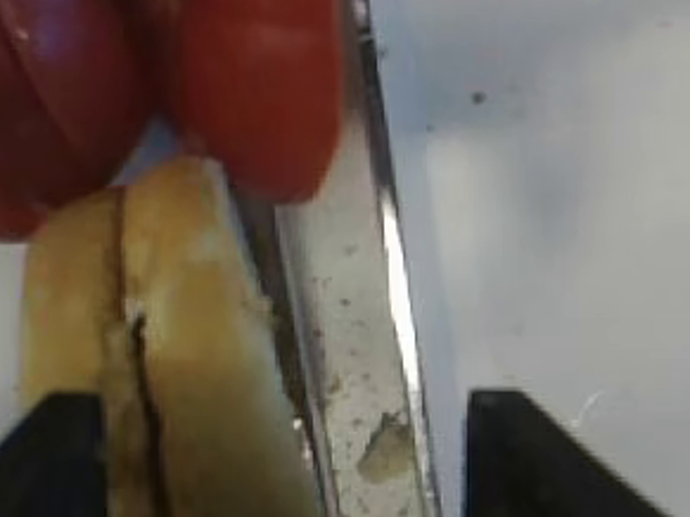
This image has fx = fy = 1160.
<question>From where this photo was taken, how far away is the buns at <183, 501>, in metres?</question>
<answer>about 0.130m</answer>
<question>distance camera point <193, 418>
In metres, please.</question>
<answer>about 0.128m</answer>
